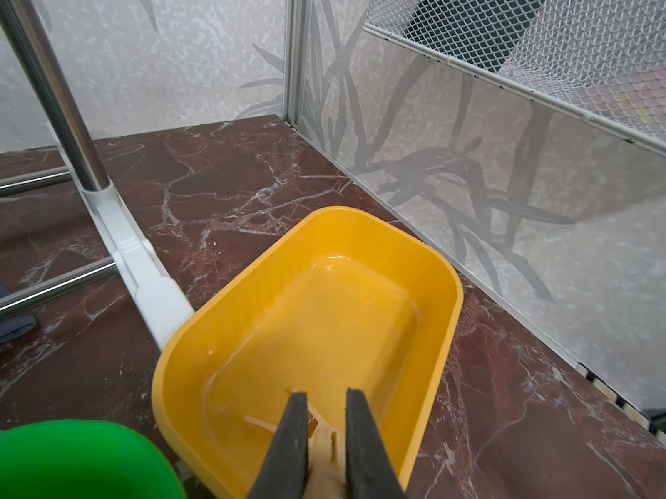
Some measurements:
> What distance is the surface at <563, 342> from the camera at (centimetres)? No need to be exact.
approximately 37 centimetres
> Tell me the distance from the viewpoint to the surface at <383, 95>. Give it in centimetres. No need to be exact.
approximately 46 centimetres
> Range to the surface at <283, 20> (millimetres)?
approximately 526 millimetres
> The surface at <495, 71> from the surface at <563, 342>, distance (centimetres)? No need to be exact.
approximately 33 centimetres
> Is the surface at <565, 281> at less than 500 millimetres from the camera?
yes
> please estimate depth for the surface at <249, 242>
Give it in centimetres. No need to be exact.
approximately 34 centimetres
